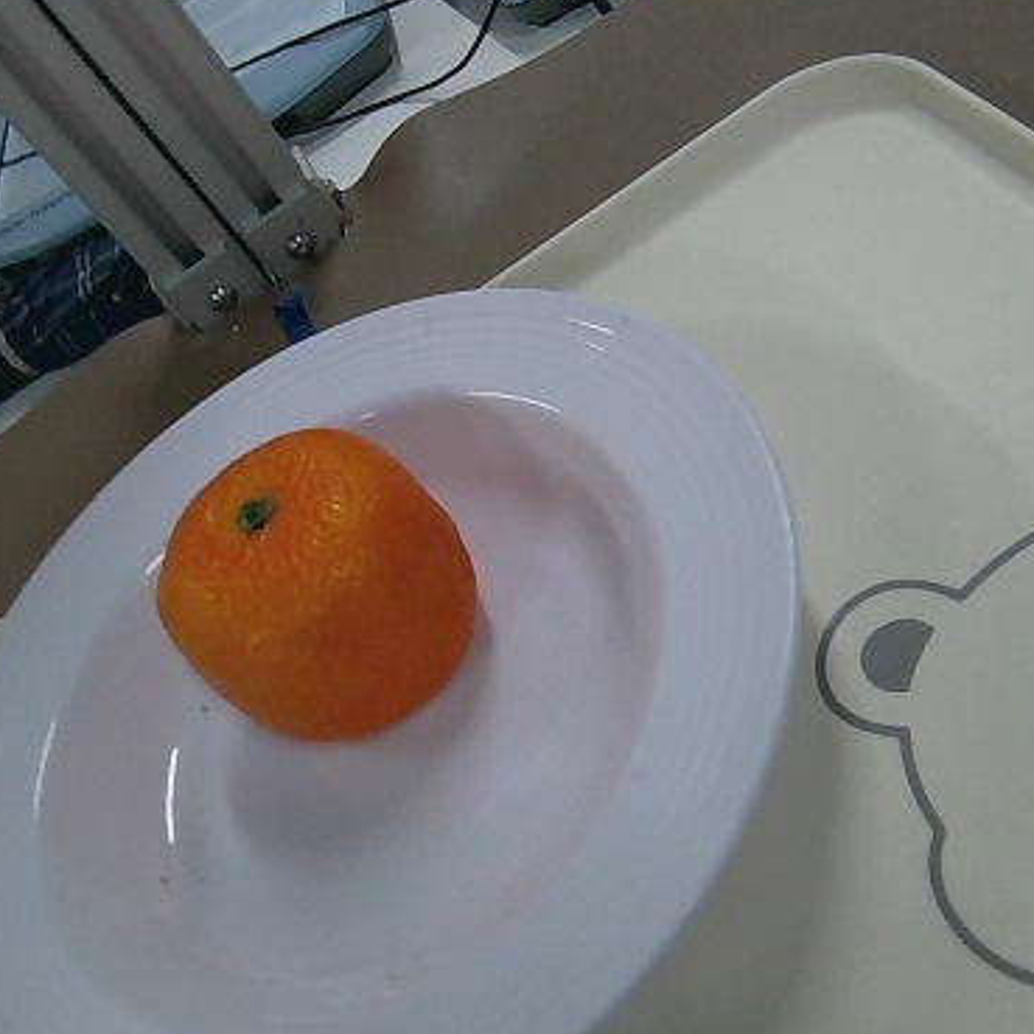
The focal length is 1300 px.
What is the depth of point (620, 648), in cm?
29.9
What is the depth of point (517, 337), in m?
0.33
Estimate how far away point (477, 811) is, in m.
0.29
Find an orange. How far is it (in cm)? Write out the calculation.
Location: (315, 581)
Endpoints: (211, 480), (427, 696)
Size in pixels = sqrt((427 - 211)^2 + (696 - 480)^2) = 305 px
Real size ≈ 7.3 cm
Depth = focal length * real size / size in pixels = 1300 * 7.3 / 305 = 31.1 cm
